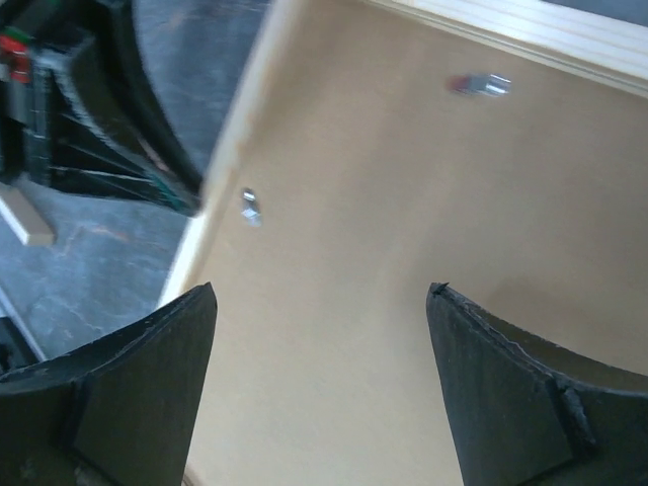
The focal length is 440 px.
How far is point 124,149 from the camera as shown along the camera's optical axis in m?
0.215

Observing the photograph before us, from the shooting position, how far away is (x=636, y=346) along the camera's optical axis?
154mm

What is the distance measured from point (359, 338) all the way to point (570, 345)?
0.091 m

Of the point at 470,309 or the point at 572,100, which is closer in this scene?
the point at 470,309

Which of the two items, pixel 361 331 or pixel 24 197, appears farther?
pixel 24 197

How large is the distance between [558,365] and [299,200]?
0.171m

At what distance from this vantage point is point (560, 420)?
0.214 feet

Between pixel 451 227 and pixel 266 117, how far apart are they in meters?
0.122

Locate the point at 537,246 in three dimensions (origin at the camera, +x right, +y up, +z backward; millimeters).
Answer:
(84, -1, -171)

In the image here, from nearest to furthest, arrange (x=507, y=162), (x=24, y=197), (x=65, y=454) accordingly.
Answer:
(x=65, y=454)
(x=507, y=162)
(x=24, y=197)

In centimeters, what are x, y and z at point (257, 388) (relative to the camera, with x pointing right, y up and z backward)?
(-3.8, -8.4, -25.1)

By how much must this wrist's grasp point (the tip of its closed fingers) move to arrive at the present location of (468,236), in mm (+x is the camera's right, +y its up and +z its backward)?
(63, 20, -37)

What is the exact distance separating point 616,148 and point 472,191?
53 mm

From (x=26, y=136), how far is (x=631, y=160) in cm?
25.2

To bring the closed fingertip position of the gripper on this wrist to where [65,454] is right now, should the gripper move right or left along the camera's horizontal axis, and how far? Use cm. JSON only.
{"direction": "left", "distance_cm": 3.7}

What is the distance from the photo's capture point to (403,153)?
203 millimetres

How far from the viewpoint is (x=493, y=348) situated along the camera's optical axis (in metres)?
0.091

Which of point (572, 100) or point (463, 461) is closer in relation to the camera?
point (463, 461)

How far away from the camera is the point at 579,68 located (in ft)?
0.534

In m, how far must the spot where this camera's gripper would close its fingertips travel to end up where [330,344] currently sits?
0.081

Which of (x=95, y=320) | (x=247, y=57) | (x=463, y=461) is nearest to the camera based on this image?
(x=463, y=461)

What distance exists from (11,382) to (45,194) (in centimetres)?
42.7

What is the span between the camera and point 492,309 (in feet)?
0.594

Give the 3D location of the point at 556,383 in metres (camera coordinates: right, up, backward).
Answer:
(0.036, -0.022, -0.068)

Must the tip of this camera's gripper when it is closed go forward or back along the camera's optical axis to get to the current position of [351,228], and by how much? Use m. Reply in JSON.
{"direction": "forward", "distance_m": 0.067}

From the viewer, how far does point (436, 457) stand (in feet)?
0.638

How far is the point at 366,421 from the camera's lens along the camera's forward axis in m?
0.212
